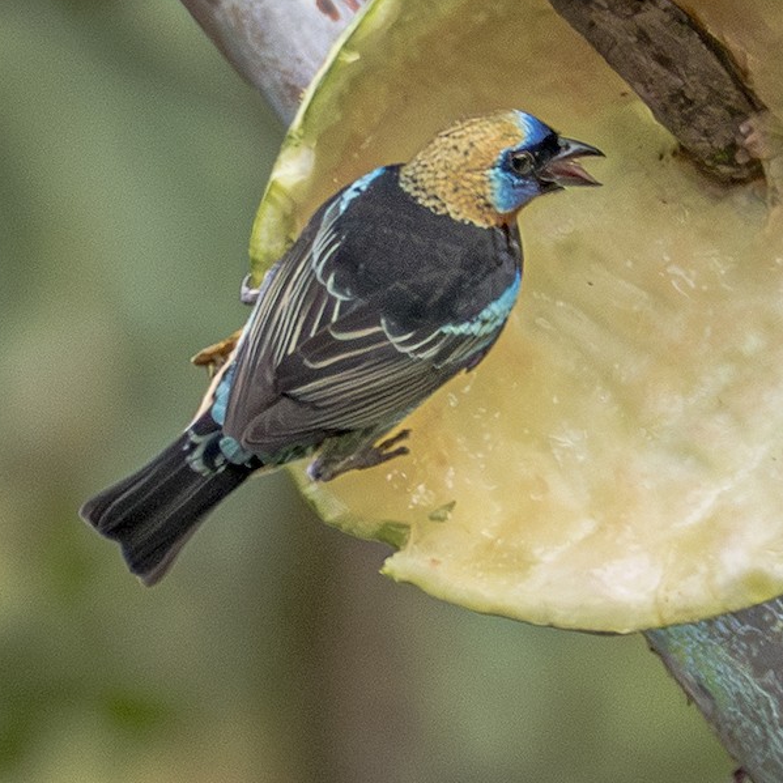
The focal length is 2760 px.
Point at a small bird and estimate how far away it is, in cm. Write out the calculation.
Position in the image: (354, 327)
Opposite edges: (124, 557), (553, 130)
Size in the image = sqrt((553 - 124)^2 + (557 - 130)^2) = 605 px
Actual size ≈ 13.0 cm
Distance = focal length * actual size / size in the image = 2760 * 13.0 / 605 = 59.3 cm
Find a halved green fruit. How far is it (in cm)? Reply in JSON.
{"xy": [672, 277], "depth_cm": 60.2}
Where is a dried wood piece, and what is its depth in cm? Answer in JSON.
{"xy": [652, 51], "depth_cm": 55.1}
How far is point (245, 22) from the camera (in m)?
0.64
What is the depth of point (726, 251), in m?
0.60
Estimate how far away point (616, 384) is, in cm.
59.7
